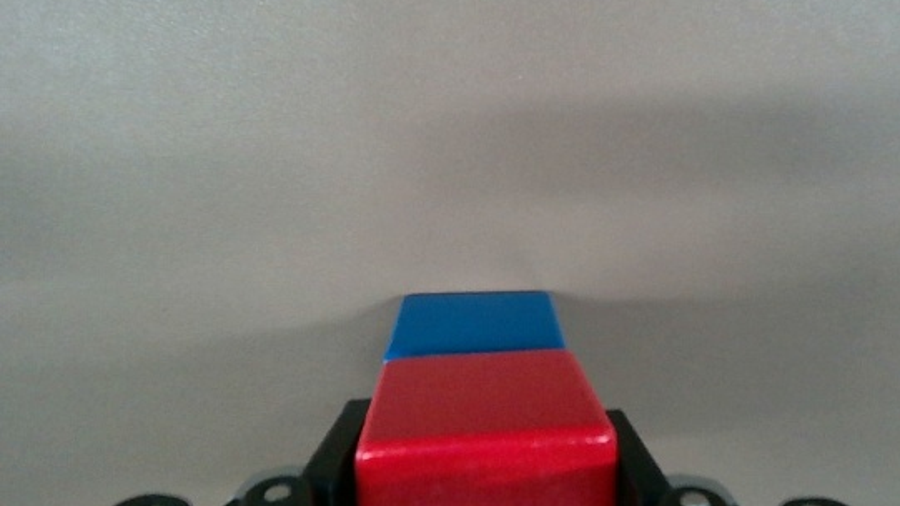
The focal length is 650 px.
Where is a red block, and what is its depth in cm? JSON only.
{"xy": [486, 458], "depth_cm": 13.4}
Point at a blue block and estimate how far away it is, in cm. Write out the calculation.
Position in the image: (438, 325)
Edge pixels: (394, 328), (557, 316)
Span in the image = √((557 - 394)² + (328 - 316)²) = 163 px
Physical span ≈ 5.1 cm
Depth = focal length × physical span / span in the image = 650 × 5.1 / 163 = 20.3 cm
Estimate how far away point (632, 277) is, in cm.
22.8
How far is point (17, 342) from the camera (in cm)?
21.4
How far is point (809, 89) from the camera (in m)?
0.219
